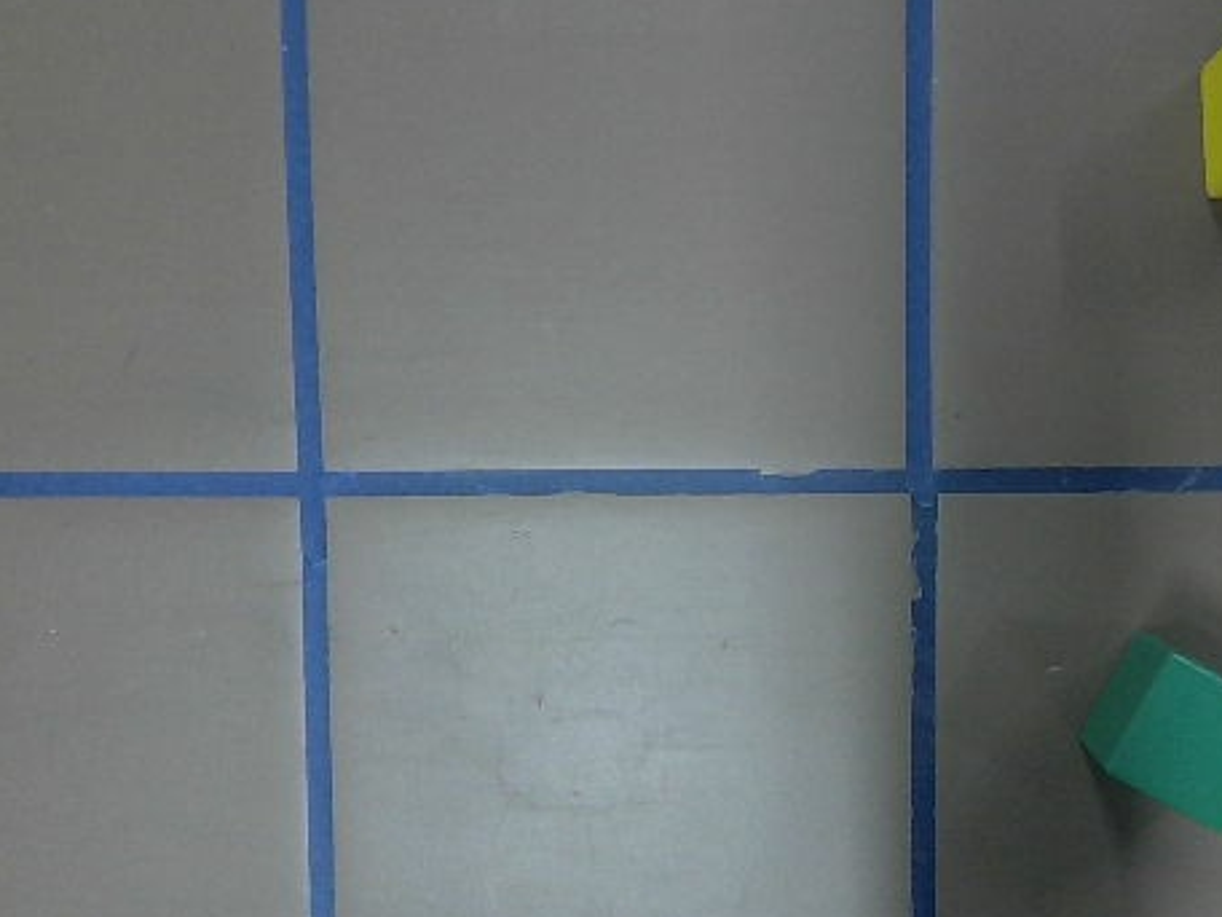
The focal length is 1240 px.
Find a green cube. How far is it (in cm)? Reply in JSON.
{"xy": [1177, 730], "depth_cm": 43.5}
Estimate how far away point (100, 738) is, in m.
0.495
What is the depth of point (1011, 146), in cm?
47.4
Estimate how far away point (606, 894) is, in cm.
49.6
